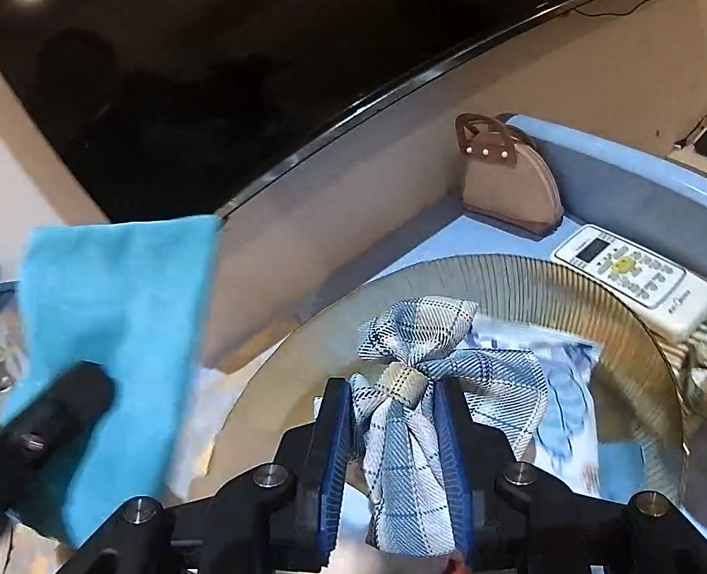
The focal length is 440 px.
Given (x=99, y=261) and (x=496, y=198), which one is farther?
(x=496, y=198)

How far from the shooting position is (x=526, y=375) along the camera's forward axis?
0.13m

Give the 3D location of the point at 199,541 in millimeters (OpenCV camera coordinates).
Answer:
(-29, 47, 67)

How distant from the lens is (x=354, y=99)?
307mm

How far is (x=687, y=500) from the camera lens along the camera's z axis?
0.530ft

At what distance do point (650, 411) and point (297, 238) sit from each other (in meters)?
0.37

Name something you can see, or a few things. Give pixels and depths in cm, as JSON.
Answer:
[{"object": "brown half-round holder", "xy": [508, 183], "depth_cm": 35.9}, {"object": "white remote", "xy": [631, 278], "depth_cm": 26.5}, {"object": "round woven basket", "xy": [561, 274], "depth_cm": 27.3}, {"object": "blue-and-white plaid fabric bow", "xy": [426, 380], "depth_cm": 12.6}]

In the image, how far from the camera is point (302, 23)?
0.883 ft

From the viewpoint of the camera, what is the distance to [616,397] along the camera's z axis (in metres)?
0.22

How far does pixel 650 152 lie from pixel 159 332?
71.7 centimetres

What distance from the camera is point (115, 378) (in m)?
0.13

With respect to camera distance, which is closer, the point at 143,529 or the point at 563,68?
the point at 143,529

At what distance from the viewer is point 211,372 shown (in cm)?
48.2

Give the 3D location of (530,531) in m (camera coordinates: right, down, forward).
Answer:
(0.028, 0.041, 0.059)

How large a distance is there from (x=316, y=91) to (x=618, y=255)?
0.26 m

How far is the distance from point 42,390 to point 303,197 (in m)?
0.35

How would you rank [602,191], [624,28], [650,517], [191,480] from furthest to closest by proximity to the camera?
[624,28] > [191,480] > [602,191] > [650,517]

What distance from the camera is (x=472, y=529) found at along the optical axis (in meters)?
0.07
